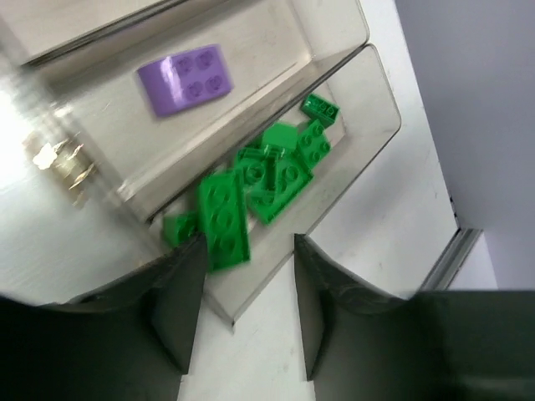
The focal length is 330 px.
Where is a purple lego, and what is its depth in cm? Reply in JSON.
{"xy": [180, 81], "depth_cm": 20.5}
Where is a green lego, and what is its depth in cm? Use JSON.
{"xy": [221, 200], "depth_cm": 21.4}
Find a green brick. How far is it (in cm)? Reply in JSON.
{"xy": [179, 227], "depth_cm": 20.6}
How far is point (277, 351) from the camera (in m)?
0.066
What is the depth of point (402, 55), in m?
0.387
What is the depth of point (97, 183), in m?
0.198
